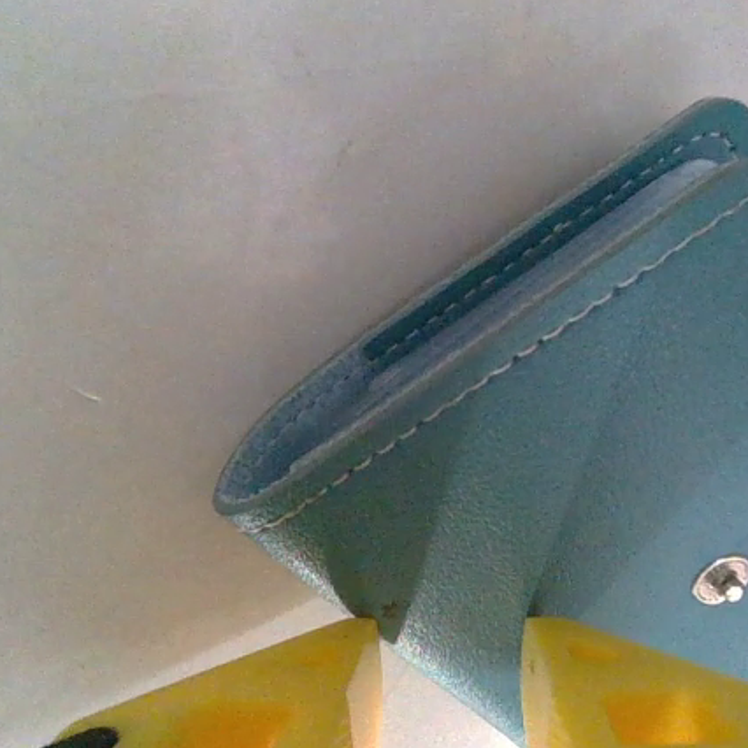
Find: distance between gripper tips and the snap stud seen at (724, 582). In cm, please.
Estimated at 4.0 cm.
